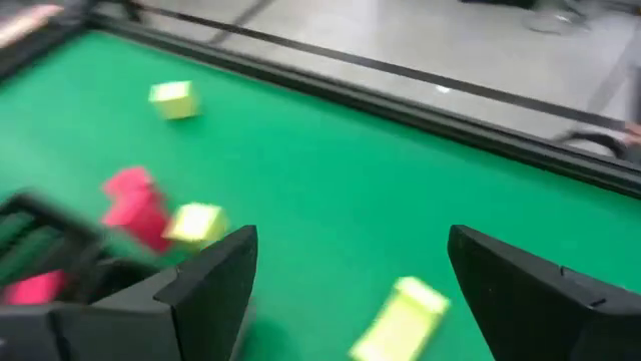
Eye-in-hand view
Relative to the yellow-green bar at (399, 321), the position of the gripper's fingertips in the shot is higher.
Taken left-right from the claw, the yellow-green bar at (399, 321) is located 1.5 inches to the right.
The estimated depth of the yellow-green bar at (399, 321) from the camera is 8.2 inches.
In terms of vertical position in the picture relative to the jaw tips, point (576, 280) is further down.
